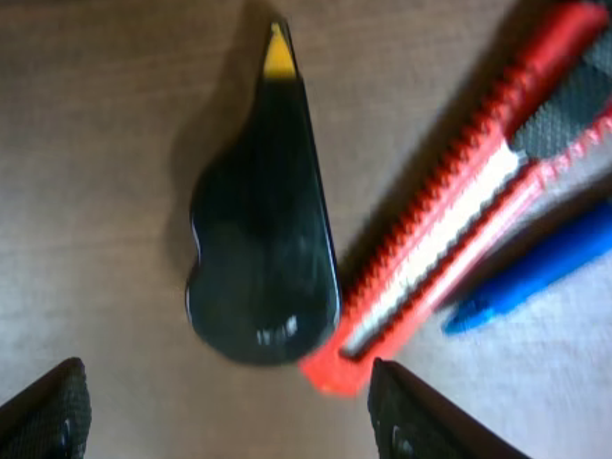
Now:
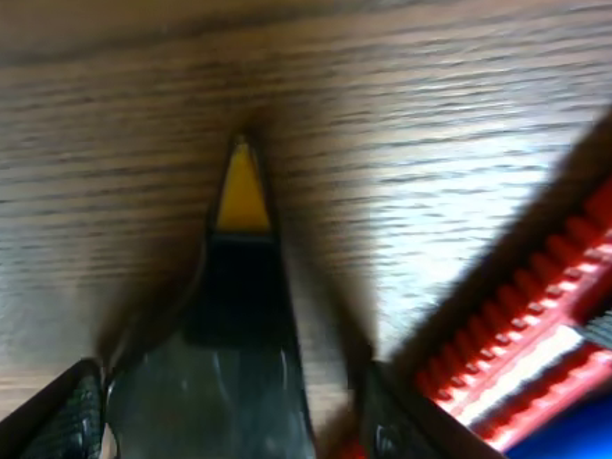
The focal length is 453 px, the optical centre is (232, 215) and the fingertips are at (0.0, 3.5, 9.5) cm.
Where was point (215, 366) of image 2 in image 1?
[262, 178]
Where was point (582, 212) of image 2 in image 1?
[512, 62]
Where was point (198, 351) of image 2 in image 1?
[251, 167]
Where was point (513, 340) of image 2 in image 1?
[468, 162]
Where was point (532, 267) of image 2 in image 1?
[482, 110]
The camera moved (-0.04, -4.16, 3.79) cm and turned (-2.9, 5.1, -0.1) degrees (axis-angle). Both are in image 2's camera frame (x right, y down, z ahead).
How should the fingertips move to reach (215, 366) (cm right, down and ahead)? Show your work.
In image 1: (262, 178)
Lens distortion: small
Corrected for the turn = (262, 178) rotated by (2.9, -5.1, 0.1) degrees = (222, 155)
Shift in y = 155 − 366 = -211 px
Pixels from centre = 155 − 215 = -60 px
Depth = (focal length × move down − pixels from centre × move ahead) / shift = (453 × (-4.16) − (-60) × 3.79) / (-211) = (-1884.48 − (-227.4)) / (-211) = -1657.08 / (-211) = 7.9 cm
Right of the camera = (x − centre x) × depth / focal length = (215 − 232) × 7.9 / 453 = -0.3 cm
Down from the camera = (y − centre y) × depth / focal length = (366 − 215) × 7.9 / 453 = 2.6 cm
Offset = (right, down, depth) − fingertips = (-0.3, 2.6, 7.9) − (0.0, 3.5, 9.5) = (-0.3, -0.9, -1.6) cm
Would the fingertips close on that exact spot? maybe
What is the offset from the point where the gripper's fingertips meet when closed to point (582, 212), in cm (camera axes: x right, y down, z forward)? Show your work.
In image 1: (512, 62)
Lens distortion: small
Corrected for the turn = (512, 62) rotated by (2.9, -5.1, 0.1) degrees = (464, 45)
Shift in y = 45 − 212 = -167 px
Pixels from centre = 45 − 215 = -170 px
Depth = (focal length × move down − pixels from centre × move ahead) / shift = (453 × (-4.16) − (-170) × 3.79) / (-167) = (-1884.48 − (-644.3)) / (-167) = -1240.18 / (-167) = 7.4 cm
Right of the camera = (x − centre x) × depth / focal length = (582 − 232) × 7.4 / 453 = 5.7 cm
Down from the camera = (y − centre y) × depth / focal length = (212 − 215) × 7.4 / 453 = 0.0 cm
Offset = (right, down, depth) − fingertips = (5.7, 0.0, 7.4) − (0.0, 3.5, 9.5) = (5.7, -3.5, -2.1) cm
Would the fingertips close on that exact spot? no
